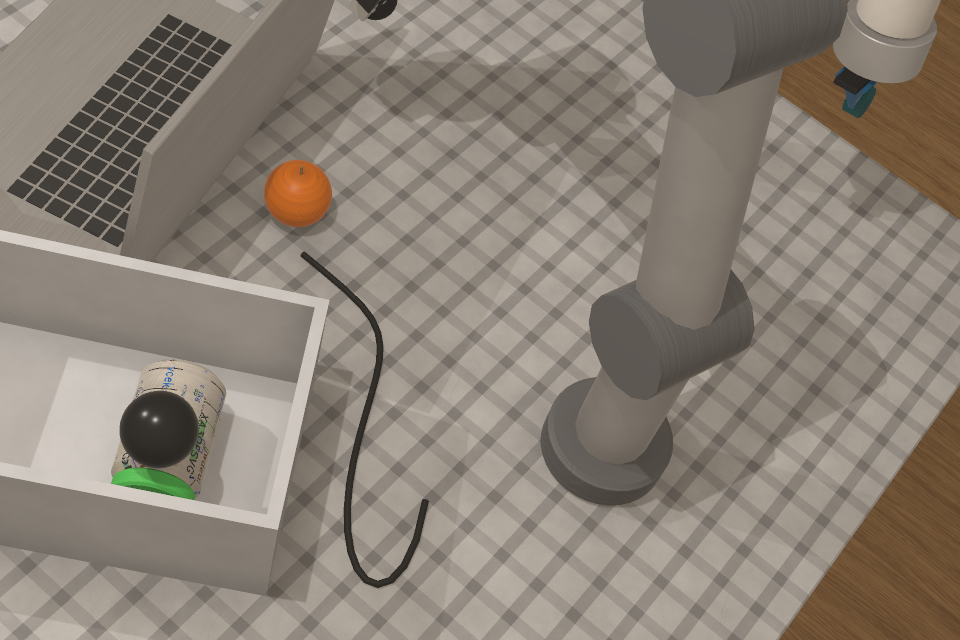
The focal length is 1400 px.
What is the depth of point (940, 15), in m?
2.935
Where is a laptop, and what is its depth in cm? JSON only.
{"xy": [119, 98], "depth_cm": 129.7}
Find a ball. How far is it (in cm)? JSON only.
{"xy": [159, 429], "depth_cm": 99.4}
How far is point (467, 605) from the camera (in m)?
1.101
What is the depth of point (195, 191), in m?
1.222
